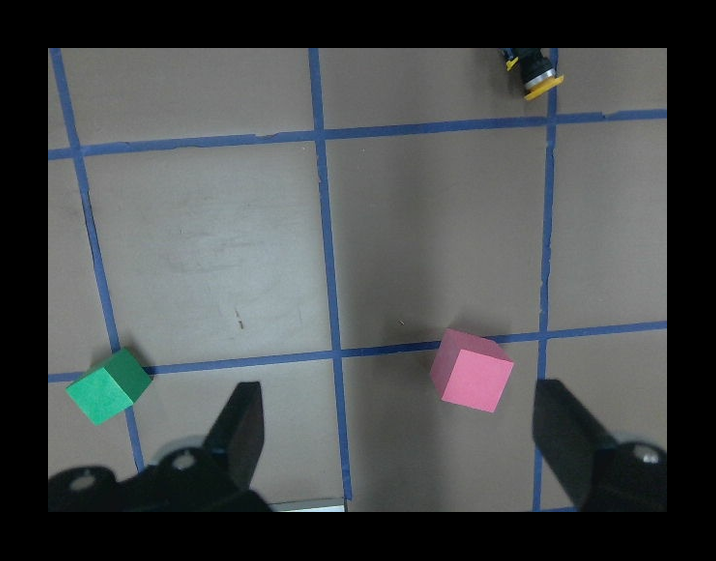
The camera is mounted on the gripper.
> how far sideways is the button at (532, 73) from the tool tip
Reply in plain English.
Around 5.5 in right.
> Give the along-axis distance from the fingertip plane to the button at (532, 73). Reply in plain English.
12.3 in more.
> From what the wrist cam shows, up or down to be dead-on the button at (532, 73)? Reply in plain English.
That's a move up.
